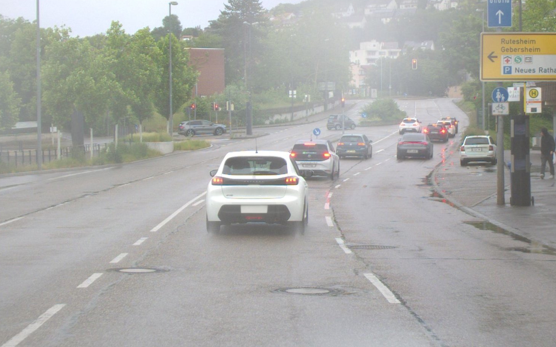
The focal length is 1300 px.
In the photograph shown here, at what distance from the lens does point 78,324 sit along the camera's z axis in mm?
11199

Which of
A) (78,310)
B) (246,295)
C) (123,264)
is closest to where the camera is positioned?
(78,310)

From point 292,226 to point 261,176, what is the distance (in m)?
1.04

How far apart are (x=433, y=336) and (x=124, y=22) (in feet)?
200

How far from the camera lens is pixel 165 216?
27.2m

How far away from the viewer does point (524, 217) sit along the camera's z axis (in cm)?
2708

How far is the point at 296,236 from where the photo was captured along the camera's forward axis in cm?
2146

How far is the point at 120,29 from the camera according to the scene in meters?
70.3

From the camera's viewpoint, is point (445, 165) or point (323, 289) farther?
point (445, 165)

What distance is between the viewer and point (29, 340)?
408 inches

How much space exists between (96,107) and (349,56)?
3501 centimetres

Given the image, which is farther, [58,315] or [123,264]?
[123,264]

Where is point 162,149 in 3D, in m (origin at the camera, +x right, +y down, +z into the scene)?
(-6.78, -1.40, 76.15)

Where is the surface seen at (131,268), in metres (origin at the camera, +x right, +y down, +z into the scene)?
(-1.84, 1.19, 16.34)

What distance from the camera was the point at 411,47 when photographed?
3222cm

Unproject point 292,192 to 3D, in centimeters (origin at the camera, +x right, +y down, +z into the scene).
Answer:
(24, 31, 2145)

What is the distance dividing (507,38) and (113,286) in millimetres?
19626

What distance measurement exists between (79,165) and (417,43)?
2889cm

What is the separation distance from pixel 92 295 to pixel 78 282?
1.44 m

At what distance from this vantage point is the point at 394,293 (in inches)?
541

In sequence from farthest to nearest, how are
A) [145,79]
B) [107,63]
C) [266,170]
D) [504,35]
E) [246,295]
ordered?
[145,79] → [107,63] → [504,35] → [266,170] → [246,295]

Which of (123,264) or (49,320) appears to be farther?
(123,264)

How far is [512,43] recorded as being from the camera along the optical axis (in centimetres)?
3179
